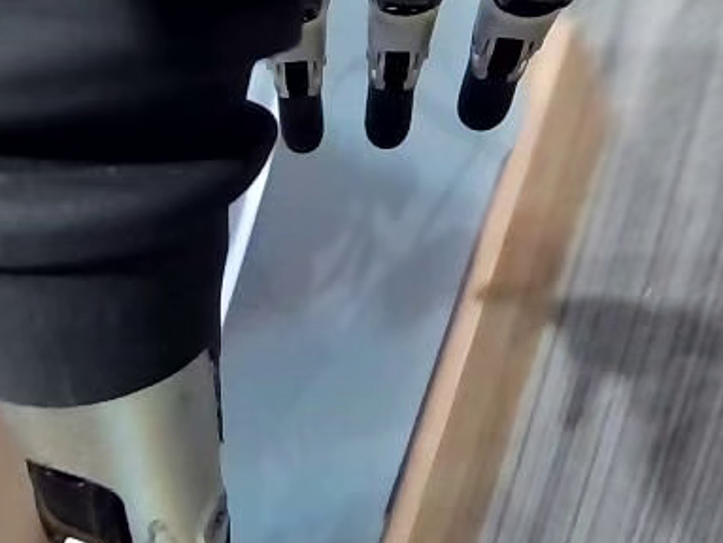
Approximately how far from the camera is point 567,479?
59.1 centimetres

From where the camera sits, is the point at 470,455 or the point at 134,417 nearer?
the point at 134,417

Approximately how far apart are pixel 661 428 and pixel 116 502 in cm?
59.4

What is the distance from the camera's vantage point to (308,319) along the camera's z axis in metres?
0.32

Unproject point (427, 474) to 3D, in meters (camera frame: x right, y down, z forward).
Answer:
(0.068, 0.214, 0.614)

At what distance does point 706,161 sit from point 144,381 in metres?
0.64

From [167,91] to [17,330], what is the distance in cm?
3.0

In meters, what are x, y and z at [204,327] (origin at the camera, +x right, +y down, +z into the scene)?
(-0.019, 0.007, 0.069)

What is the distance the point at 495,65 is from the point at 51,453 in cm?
13.4

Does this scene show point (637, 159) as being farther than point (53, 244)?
Yes

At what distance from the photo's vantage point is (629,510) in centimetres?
56.5

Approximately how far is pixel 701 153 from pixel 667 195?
0.05 m

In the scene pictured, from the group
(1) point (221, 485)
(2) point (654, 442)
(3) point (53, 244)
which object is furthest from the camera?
(2) point (654, 442)

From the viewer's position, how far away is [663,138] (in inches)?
23.88

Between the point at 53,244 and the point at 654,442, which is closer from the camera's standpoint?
the point at 53,244

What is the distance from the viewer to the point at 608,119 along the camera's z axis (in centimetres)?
63.2

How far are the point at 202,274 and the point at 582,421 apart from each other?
0.60 m

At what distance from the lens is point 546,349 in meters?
0.62

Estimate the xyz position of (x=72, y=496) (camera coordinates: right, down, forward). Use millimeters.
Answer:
(-36, 29, 69)

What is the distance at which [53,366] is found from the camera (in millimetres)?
60

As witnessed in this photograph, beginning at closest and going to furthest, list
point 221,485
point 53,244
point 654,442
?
point 53,244 < point 221,485 < point 654,442

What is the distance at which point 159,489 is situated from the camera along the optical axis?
7.2 cm

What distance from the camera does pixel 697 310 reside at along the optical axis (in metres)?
0.57
